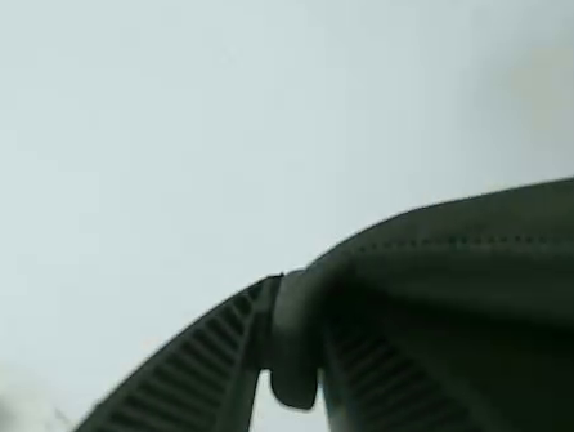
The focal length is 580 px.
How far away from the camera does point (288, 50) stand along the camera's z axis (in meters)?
0.281

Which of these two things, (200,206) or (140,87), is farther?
(200,206)

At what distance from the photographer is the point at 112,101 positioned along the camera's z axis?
11.36 inches

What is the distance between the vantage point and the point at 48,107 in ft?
0.953

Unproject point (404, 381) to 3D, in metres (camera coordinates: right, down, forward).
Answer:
(0.020, 0.027, 0.096)

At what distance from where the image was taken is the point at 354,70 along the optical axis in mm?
286

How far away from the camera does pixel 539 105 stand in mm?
299

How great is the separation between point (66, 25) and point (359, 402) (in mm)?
242

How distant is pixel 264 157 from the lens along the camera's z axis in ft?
0.993

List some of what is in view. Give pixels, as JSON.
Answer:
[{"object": "olive shirt", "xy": [532, 268]}]

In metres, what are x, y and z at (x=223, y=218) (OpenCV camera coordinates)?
(-0.035, 0.001, 0.319)

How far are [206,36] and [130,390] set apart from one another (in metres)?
0.213

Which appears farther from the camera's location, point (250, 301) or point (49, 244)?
point (49, 244)

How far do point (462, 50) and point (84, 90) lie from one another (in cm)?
18.7

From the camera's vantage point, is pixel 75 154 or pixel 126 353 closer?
pixel 75 154

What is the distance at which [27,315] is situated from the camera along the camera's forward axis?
0.355 meters

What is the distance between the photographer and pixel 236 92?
288mm

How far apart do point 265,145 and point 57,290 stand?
150mm
